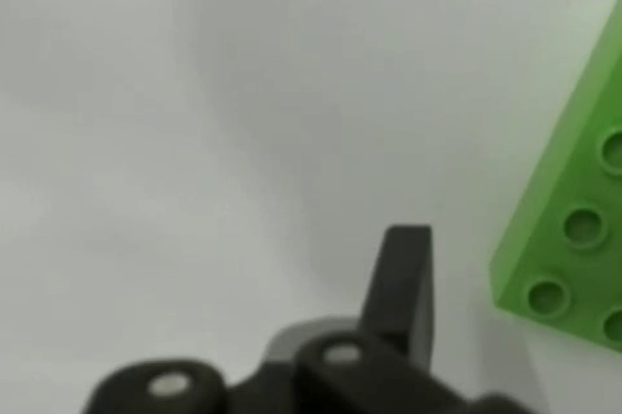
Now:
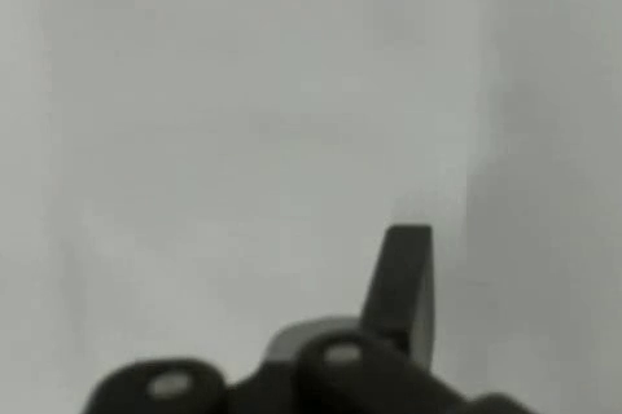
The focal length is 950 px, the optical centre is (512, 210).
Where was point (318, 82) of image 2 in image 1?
hidden
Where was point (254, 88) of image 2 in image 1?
[345, 268]
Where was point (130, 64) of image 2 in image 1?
[218, 292]
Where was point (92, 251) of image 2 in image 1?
out of view
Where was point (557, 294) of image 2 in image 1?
out of view
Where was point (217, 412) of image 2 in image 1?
on the gripper
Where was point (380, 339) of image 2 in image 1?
on the gripper
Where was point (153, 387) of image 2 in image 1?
on the gripper
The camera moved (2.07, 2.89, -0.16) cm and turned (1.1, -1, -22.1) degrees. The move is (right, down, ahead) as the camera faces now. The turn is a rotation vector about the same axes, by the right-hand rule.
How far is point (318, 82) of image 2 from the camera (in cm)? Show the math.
In image 1: hidden, so can't triangulate
Estimated depth ≈ 20.3 cm
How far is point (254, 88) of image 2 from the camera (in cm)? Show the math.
In image 1: (345, 268)
Lens distortion: small
Corrected for the turn = (345, 268) rotated by (-1.1, 1, 22.1) degrees = (349, 222)
Parallax in y = 222 - 88 = 134 px
Pixels from centre = 222 - 210 = 12 px
Depth = (focal length × move down - pixels from centre × move ahead) / parallax = (950 × 2.89 - 12 × (-0.16)) / 134 = (2745.5 - (-1.92)) / 134 = 2747.42 / 134 = 20.5 cm
